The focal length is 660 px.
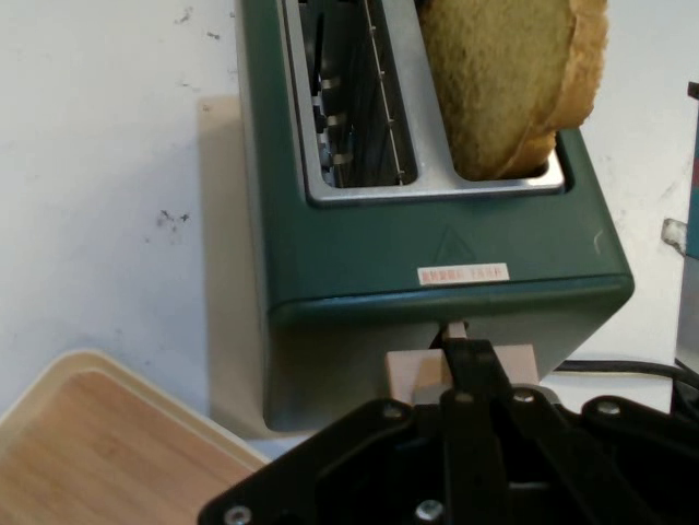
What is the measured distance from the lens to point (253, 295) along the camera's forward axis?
0.394 meters

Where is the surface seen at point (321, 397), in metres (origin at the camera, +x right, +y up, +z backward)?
(-0.012, -0.058, -0.280)

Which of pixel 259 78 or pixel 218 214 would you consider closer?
pixel 259 78

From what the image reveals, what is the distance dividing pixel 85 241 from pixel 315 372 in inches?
8.62

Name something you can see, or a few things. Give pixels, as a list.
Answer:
- pale wooden lever [422, 372]

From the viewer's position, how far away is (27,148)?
431mm

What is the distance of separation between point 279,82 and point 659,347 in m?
0.289

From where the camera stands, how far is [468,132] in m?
0.260

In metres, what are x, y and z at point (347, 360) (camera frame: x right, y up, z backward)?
(-0.001, -0.036, -0.242)

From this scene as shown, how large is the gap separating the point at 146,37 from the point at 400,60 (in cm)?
29.5

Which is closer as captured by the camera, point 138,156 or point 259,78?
point 259,78

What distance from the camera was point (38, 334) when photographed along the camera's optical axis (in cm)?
37.3

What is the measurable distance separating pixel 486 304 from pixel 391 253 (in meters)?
0.035

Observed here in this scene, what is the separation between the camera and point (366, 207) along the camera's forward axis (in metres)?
0.228

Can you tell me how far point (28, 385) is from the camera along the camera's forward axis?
0.359 meters

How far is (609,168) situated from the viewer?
468mm

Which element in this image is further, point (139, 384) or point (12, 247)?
point (12, 247)

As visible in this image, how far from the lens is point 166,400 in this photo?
34.2 cm
